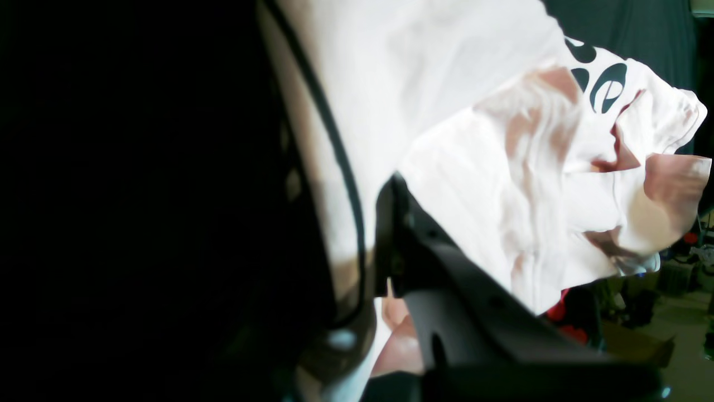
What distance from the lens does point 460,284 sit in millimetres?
66

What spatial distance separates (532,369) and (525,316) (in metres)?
0.021

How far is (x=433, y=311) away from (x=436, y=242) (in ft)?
0.057

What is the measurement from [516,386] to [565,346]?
0.068ft

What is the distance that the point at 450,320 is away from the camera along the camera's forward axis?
0.067m

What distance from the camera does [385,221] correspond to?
9.7 centimetres

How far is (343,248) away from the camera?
0.089m

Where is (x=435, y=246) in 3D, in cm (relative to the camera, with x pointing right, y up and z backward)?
(1.9, -1.1, -7.8)

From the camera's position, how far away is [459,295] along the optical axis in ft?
0.210

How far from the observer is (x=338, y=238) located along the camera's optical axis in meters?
0.089

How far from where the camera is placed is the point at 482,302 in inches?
2.44

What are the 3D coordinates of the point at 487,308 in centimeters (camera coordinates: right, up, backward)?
(2.5, -2.1, -6.1)

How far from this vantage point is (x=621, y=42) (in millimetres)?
258
